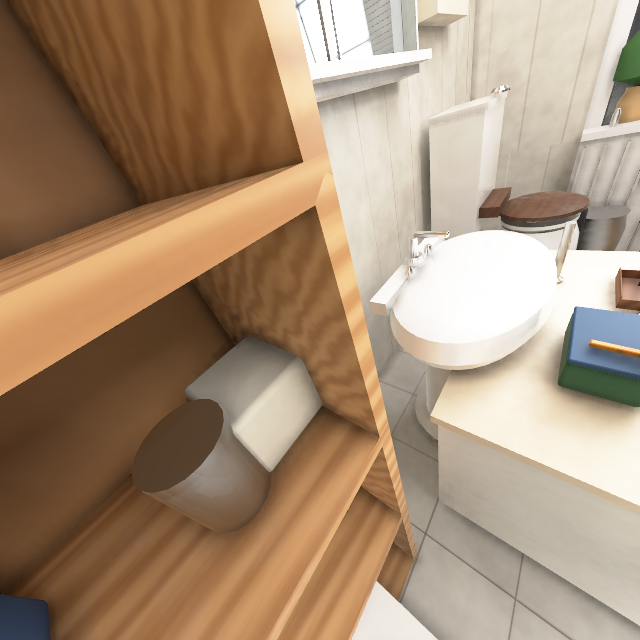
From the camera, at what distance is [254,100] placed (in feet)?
0.579

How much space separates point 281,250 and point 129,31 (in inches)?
8.22

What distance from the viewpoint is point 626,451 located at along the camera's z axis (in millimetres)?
514

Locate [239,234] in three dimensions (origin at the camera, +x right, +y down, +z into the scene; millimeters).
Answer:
(-50, -53, 157)

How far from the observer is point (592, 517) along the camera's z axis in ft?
1.853

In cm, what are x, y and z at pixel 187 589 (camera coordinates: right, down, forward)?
(-17.4, 35.3, 33.1)

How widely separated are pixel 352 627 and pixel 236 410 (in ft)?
1.867

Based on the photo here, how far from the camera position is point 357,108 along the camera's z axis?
39.88 inches

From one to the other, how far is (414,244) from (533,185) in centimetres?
192.0

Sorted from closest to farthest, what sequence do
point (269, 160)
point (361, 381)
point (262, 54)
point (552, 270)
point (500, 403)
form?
1. point (262, 54)
2. point (269, 160)
3. point (361, 381)
4. point (500, 403)
5. point (552, 270)

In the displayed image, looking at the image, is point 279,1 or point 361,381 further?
point 361,381

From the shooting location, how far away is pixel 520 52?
65.41 inches

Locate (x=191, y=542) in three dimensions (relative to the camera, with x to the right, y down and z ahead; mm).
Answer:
(-189, 328, 372)

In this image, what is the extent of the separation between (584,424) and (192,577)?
31.88 inches

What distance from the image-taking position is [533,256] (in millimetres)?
817

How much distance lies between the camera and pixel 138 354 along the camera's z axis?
18.19 inches

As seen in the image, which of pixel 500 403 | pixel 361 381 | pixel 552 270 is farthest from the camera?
pixel 552 270

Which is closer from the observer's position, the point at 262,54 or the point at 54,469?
the point at 262,54

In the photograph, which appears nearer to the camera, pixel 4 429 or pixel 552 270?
pixel 4 429

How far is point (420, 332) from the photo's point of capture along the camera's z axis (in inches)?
28.32

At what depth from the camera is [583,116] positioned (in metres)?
1.665

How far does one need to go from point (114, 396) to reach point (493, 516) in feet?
3.803

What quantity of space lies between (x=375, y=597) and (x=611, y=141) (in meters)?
2.600
